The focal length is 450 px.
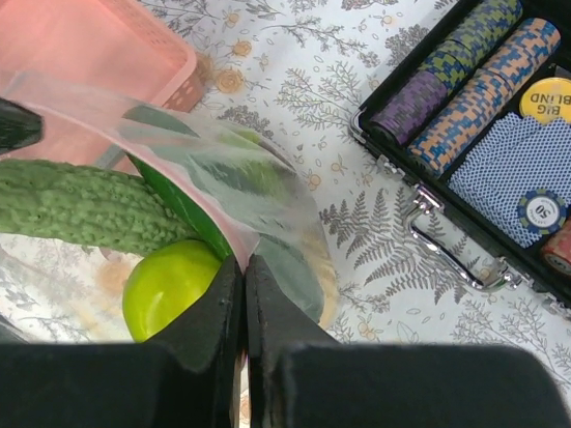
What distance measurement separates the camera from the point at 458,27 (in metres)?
0.431

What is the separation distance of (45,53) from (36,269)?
248 mm

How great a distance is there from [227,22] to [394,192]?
0.257 metres

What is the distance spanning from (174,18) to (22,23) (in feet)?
0.609

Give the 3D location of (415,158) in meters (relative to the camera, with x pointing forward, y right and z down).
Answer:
(0.421, 0.117, -0.051)

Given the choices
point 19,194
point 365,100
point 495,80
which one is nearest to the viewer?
point 19,194

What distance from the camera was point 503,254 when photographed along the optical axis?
40.4 centimetres

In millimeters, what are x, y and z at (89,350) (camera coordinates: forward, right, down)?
(32, -15, 10)

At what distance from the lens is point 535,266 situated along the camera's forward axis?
1.298 ft

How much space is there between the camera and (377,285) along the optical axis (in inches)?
17.29

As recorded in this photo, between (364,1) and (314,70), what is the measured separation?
93 millimetres

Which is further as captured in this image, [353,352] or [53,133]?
[53,133]

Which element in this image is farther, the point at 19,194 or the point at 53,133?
the point at 53,133

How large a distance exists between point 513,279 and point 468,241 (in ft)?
0.176

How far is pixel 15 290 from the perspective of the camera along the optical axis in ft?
1.490

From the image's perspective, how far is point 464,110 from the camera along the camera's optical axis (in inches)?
16.20

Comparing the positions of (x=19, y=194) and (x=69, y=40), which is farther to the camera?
(x=69, y=40)

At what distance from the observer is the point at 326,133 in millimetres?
462

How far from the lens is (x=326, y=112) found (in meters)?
0.466

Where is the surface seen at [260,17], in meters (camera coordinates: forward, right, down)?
(0.484, -0.028, -0.215)

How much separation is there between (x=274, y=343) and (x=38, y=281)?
46.2 centimetres

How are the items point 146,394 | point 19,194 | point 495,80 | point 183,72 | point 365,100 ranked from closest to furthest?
point 146,394 → point 19,194 → point 183,72 → point 495,80 → point 365,100

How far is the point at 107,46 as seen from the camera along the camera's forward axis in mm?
486
